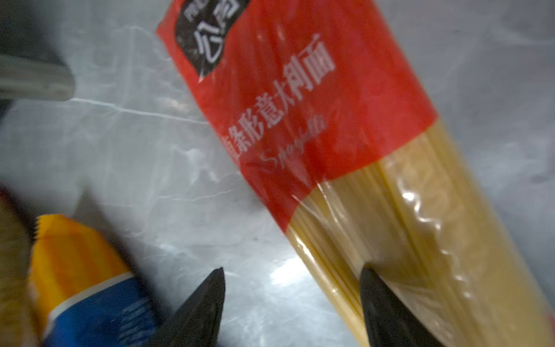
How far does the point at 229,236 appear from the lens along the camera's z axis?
12.8 centimetres

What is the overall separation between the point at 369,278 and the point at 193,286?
5.10 inches

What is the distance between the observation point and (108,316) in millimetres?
123

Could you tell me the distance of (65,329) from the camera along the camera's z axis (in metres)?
0.11

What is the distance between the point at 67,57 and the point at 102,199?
9.4cm

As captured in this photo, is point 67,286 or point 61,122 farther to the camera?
point 61,122

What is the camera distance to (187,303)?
2.65 inches

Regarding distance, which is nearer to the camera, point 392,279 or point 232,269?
point 392,279

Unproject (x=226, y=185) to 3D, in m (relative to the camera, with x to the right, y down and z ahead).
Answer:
(-0.039, 0.010, 0.120)

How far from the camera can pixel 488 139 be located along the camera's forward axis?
8.3cm

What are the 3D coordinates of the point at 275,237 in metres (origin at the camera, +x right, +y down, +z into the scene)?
(-0.009, 0.040, 0.119)

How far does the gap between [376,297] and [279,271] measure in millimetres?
62

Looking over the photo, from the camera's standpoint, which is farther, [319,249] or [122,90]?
[122,90]

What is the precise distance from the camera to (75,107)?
0.453 ft

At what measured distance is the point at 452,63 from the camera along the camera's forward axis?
8.0 cm

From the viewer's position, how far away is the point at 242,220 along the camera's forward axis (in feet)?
0.40

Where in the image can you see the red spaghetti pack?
[345, 150]

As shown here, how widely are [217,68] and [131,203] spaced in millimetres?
122
